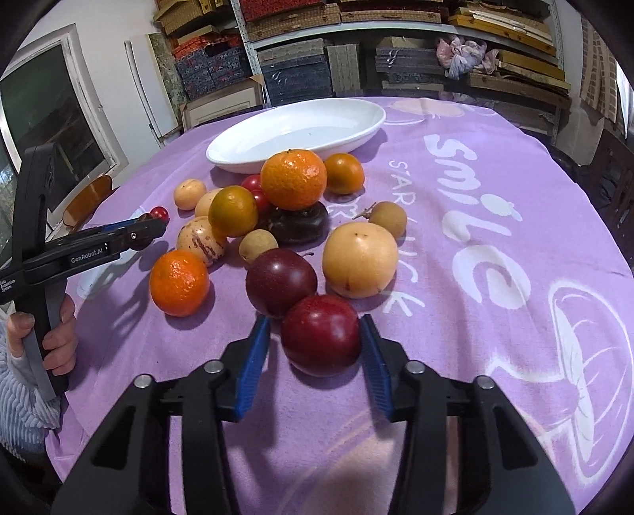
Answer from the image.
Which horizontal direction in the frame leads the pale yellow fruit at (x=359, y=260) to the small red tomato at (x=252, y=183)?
Left
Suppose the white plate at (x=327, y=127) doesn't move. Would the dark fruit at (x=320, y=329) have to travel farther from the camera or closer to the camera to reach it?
Farther
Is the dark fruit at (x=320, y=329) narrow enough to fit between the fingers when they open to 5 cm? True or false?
True
